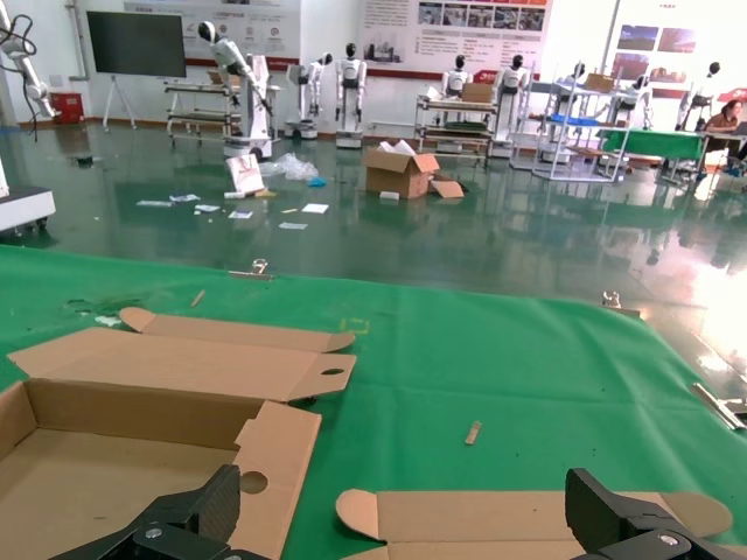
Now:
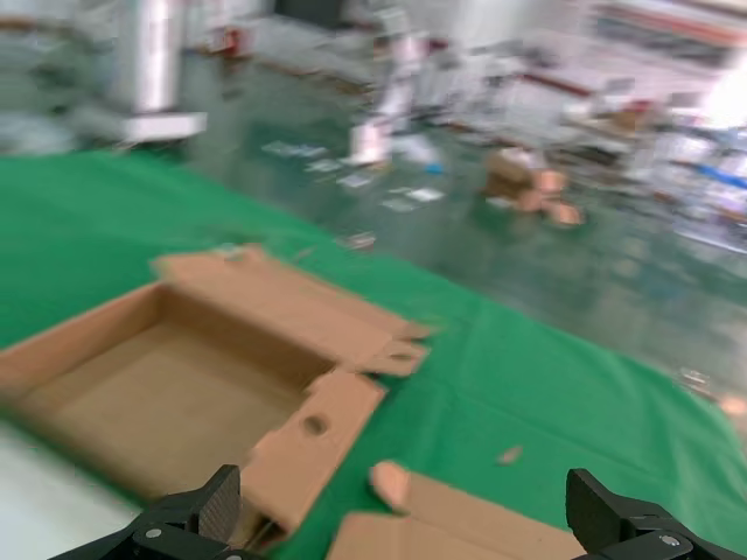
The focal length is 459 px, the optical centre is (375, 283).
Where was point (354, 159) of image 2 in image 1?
[239, 190]
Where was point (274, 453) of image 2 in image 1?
hidden
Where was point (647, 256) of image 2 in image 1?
[532, 206]
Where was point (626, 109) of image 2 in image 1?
[473, 81]
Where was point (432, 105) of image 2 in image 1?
[300, 120]
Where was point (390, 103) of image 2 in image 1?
[257, 128]
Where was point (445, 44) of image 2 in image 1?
[291, 60]
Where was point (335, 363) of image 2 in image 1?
[260, 403]
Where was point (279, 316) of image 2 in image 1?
[182, 373]
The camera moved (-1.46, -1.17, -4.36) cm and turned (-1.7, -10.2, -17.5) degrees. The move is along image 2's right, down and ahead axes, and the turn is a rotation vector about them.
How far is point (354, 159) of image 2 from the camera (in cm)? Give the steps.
In image 1: (239, 190)
Lens distortion: small
Corrected for the turn = (239, 190) rotated by (1.7, 10.2, 17.5) degrees = (357, 155)
Disparity in y = 155 − 159 = -4 px, too small to triangulate
Depth by eye ≈ 415.1 cm
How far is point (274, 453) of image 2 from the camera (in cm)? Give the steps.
In image 1: hidden, so can't triangulate
Depth by eye ≈ 32.8 cm
